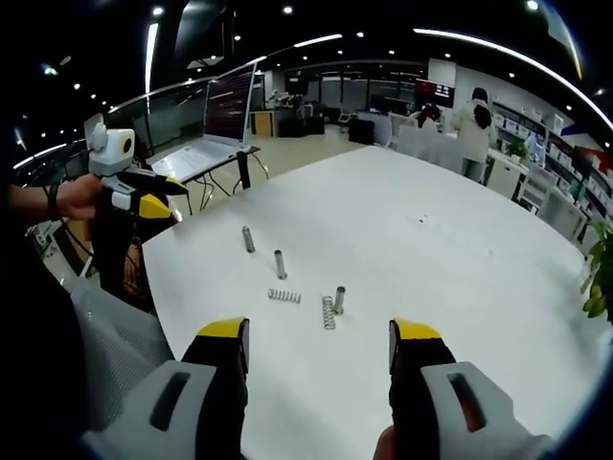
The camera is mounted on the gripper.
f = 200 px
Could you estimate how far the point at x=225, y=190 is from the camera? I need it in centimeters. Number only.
239.0
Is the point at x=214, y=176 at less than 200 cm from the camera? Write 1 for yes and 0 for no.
0
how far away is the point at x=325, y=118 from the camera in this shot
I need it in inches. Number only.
187.7
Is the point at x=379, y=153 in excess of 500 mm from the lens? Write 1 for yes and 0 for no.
1
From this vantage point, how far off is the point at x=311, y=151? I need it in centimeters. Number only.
356.3
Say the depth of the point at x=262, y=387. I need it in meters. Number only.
0.197
